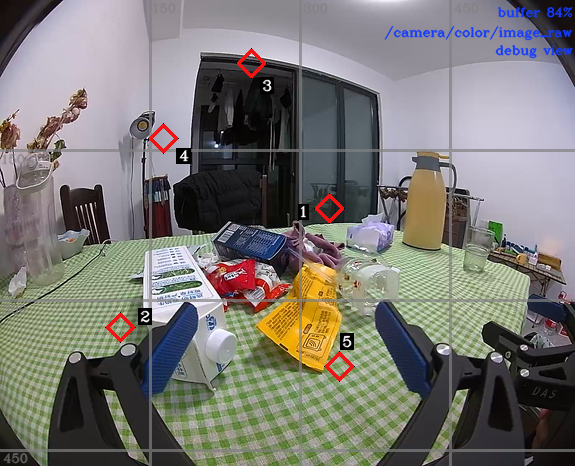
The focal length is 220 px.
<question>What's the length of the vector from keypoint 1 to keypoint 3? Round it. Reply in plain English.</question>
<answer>I'd say 1.9 metres.</answer>
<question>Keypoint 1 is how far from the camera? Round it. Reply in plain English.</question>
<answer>About 2.5 metres.</answer>
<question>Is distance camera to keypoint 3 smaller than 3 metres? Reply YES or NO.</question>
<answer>YES.</answer>
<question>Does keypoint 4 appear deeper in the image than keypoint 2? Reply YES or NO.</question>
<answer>YES.</answer>
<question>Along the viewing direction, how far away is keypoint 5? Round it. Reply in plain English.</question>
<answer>Roughly 0.2 metres.</answer>
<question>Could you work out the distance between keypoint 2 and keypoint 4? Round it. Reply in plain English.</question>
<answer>It's about 1.8 metres.</answer>
